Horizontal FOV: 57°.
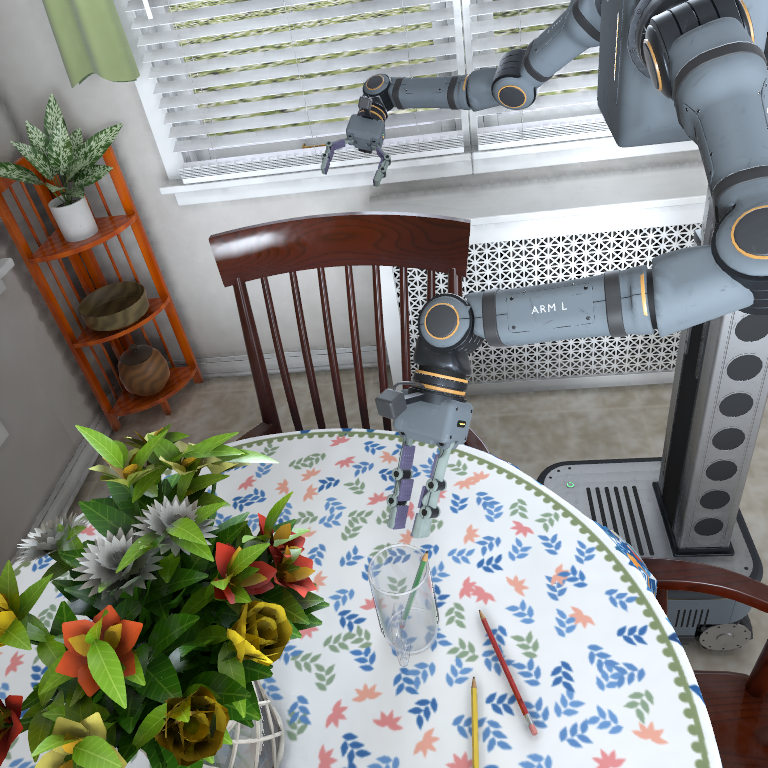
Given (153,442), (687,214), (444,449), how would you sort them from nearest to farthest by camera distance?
1. (153,442)
2. (444,449)
3. (687,214)

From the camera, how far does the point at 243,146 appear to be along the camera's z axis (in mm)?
2235

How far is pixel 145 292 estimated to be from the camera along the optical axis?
7.867 feet

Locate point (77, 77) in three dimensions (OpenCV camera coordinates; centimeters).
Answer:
(-85.9, -85.9, 196.4)

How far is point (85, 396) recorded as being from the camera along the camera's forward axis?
248.9 cm

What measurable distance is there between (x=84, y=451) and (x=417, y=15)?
1759 mm

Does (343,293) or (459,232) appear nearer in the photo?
(459,232)

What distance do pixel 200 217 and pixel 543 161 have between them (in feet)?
3.703

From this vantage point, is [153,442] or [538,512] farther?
[538,512]

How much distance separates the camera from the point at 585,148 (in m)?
2.088

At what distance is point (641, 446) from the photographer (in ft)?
7.099

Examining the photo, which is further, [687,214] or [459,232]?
[687,214]

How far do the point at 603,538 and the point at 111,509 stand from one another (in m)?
0.672

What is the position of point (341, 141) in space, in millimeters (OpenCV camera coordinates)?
(-93, -529, 1527)

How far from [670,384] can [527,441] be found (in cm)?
54.8

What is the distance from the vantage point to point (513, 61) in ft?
4.514

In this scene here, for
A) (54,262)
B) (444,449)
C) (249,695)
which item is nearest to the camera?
(249,695)

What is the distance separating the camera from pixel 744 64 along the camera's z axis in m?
0.720

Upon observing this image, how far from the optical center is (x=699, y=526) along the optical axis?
1.504m

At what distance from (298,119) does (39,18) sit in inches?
30.56

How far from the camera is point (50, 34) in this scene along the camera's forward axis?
2.016m

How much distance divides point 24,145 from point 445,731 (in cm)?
192.2

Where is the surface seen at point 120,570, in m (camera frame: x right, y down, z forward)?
(-0.230, 0.163, 0.611)
